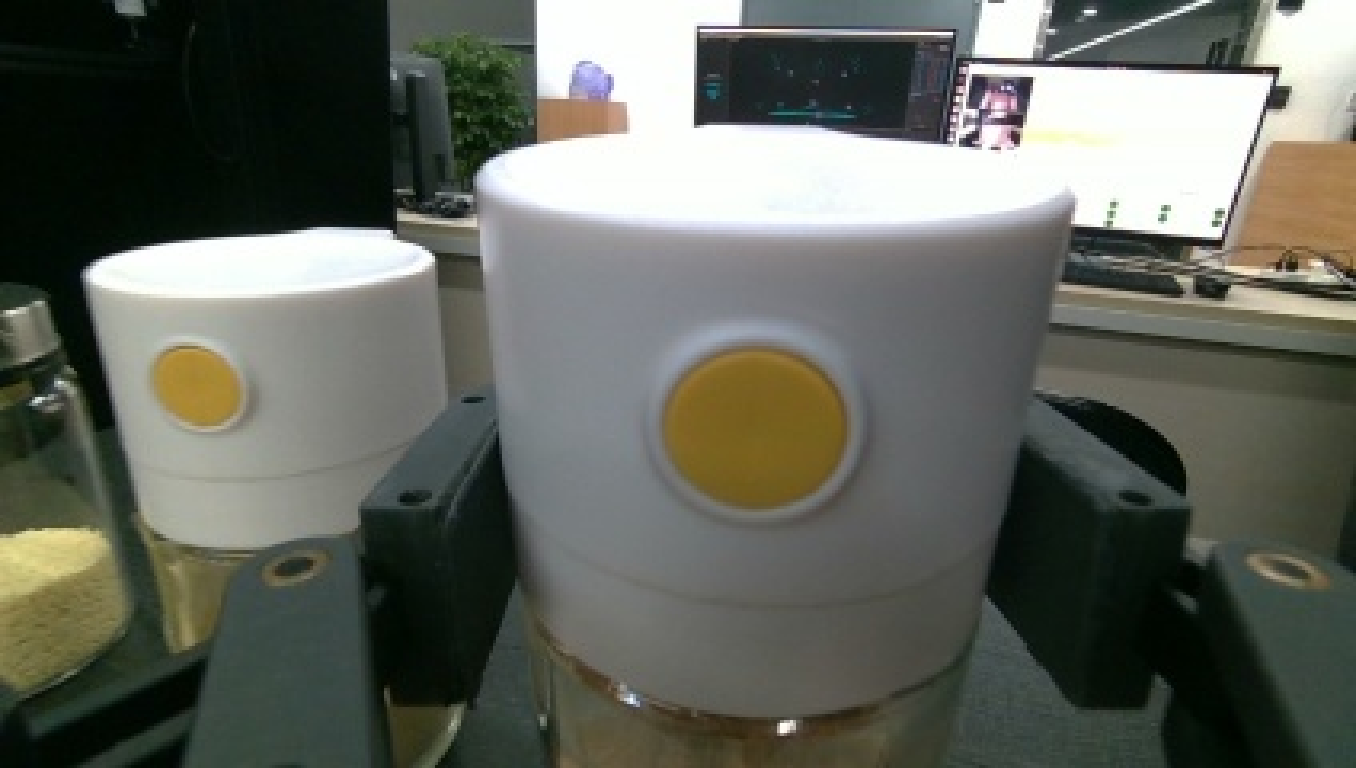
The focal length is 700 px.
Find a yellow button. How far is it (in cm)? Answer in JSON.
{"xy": [756, 411], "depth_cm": 5.6}
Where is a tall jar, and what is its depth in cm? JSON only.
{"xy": [62, 577], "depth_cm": 19.1}
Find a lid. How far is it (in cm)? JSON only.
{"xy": [36, 328], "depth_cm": 18.0}
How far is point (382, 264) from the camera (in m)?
0.132
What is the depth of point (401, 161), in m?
1.962
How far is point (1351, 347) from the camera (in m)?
1.219
